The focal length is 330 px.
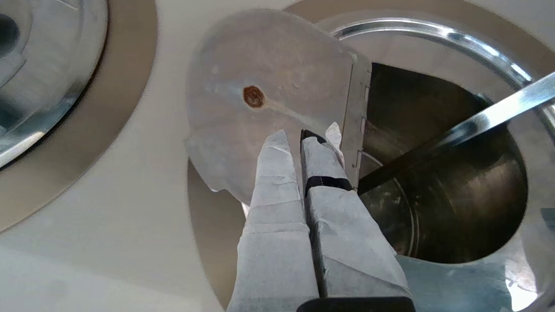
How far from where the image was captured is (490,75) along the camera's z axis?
0.860 feet

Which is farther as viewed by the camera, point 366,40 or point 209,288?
point 366,40

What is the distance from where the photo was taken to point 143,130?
0.233 metres

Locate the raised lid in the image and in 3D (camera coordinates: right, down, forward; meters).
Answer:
(269,99), at (-0.005, -0.033, 0.193)

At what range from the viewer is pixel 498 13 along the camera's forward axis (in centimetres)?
28.4

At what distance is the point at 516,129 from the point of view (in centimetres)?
25.2

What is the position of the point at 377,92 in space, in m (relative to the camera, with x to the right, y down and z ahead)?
(0.075, -0.048, 0.249)

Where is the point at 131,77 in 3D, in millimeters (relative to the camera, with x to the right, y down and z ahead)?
(-111, -59, 245)

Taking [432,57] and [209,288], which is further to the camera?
[432,57]

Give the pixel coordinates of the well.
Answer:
(457, 186)

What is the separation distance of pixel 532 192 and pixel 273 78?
204mm

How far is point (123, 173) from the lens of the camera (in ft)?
0.731

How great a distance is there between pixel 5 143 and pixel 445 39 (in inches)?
13.21

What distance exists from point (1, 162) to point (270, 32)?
202 millimetres

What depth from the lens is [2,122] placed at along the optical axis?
0.743ft

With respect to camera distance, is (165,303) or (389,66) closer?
(165,303)

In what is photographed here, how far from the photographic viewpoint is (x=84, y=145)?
0.230 meters

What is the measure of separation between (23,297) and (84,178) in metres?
0.078

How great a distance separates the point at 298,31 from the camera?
212mm
